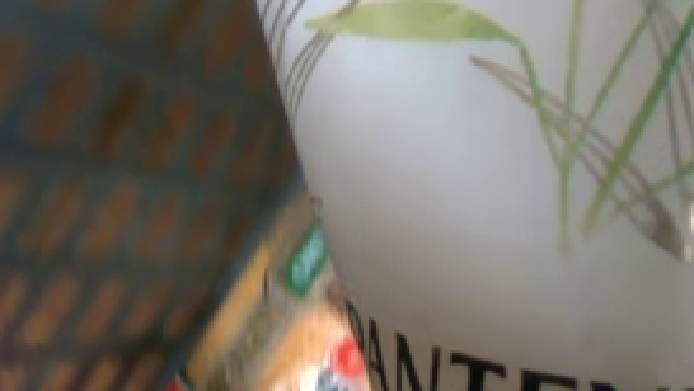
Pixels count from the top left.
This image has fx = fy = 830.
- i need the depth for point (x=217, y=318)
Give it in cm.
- 34.4 centimeters.
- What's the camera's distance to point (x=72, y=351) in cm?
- 31.2 centimeters.
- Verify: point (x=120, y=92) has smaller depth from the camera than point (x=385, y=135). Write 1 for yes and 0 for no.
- 0
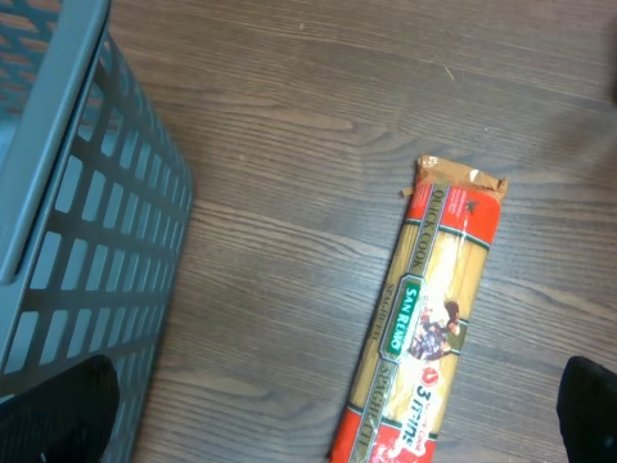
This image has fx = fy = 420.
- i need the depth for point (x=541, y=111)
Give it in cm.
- 43.5 centimeters.
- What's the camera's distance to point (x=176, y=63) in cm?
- 46.9 centimeters.
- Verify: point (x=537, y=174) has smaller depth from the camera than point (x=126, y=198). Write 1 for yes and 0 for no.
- 0
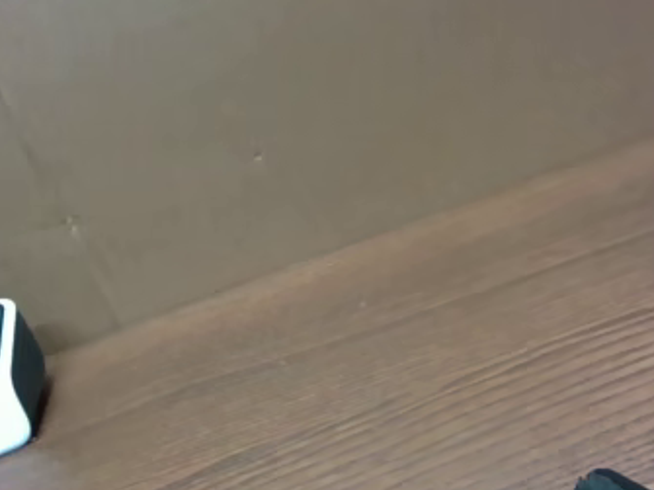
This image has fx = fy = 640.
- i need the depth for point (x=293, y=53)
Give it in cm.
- 58.7 centimeters.
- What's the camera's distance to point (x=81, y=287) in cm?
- 62.9 centimeters.
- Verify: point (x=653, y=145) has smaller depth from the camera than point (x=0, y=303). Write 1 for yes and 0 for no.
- 0
